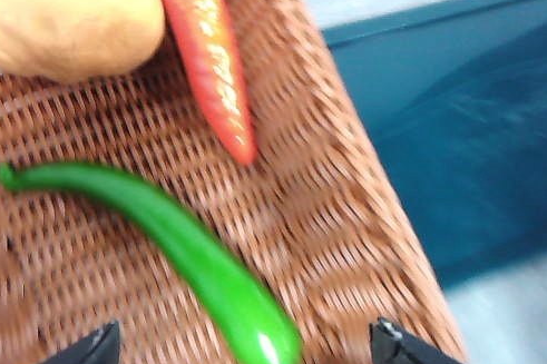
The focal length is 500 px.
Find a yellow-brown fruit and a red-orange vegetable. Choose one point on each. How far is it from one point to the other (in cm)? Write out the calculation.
Yellow-brown fruit: pixel (56, 17), depth: about 21.5 cm
Red-orange vegetable: pixel (212, 60), depth: about 24.4 cm
Offset across the image: about 6.4 cm
Depth offset = 24.4 - 21.5 = 2.9 cm
Straight-line distance = sqrt(offset across the image^2 + depth offset^2) = sqrt(6.4^2 + 2.9^2) = 7.0 cm
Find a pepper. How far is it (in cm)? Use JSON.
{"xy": [185, 251], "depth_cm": 22.8}
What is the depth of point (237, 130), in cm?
25.5
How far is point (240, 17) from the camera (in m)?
0.254
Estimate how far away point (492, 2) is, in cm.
32.7
